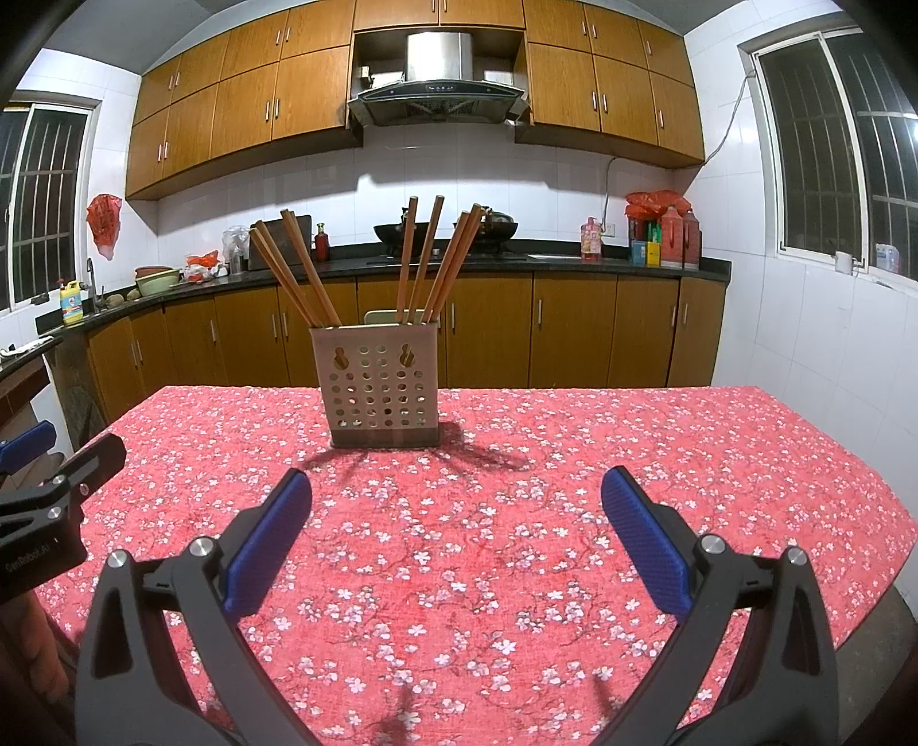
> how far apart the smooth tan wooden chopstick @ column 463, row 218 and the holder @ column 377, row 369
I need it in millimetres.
about 171 millimetres
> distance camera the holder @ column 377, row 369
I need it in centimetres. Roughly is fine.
about 35 centimetres
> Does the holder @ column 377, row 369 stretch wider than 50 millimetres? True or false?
true
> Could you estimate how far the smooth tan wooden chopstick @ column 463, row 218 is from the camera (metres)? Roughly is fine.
about 0.27 metres
